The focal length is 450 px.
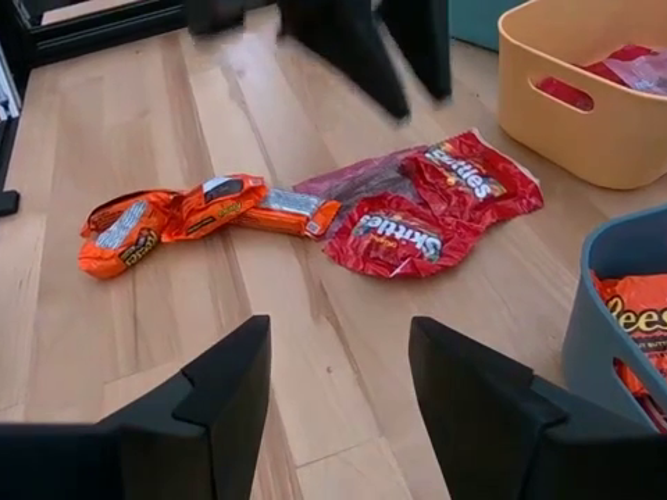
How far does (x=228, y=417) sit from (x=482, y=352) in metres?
0.050

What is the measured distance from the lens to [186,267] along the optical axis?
305 mm

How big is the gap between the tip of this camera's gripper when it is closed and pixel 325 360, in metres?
0.149

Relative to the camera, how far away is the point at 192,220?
0.308 metres

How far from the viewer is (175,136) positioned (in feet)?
1.342

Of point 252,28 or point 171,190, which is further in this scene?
point 252,28

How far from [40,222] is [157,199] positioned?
0.379 ft

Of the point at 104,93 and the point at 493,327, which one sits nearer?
the point at 493,327

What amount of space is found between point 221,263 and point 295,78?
0.238m

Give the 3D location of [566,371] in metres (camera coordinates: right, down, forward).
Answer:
(0.114, 0.060, 0.230)

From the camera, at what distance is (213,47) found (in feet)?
1.694

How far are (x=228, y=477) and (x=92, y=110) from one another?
0.491m

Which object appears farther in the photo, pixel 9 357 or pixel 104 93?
pixel 104 93

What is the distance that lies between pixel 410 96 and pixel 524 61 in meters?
0.125

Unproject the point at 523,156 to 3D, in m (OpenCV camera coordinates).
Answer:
(0.140, -0.069, 0.346)

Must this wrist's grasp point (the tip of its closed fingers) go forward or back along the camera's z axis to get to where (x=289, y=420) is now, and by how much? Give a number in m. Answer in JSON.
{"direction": "forward", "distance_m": 0.122}

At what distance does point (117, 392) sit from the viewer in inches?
9.76

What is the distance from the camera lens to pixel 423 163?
1.086ft

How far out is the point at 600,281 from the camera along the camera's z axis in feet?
0.707

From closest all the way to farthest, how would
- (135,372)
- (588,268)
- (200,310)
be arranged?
1. (588,268)
2. (135,372)
3. (200,310)

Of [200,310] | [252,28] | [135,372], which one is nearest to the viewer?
[135,372]

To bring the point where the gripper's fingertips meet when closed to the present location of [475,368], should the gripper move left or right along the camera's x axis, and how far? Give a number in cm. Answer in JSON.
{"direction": "right", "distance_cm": 2.2}

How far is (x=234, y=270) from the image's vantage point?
0.300 m

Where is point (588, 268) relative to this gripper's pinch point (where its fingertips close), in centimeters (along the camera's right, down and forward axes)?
(9.7, -1.2, 7.4)

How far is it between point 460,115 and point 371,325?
0.705ft

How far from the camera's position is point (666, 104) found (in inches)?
9.81

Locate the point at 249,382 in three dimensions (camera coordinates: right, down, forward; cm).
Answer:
(-1.4, 2.3, 7.6)
